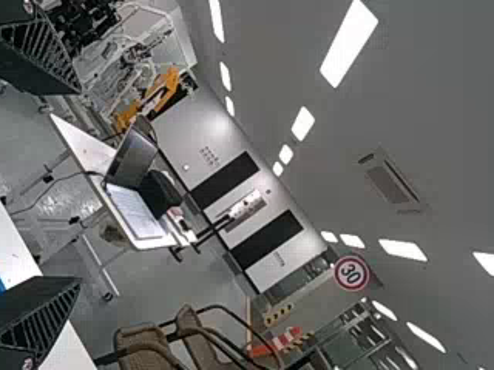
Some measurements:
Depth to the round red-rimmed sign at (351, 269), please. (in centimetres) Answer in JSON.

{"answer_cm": 453.9}

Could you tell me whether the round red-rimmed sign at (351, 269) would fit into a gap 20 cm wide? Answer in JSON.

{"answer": false}

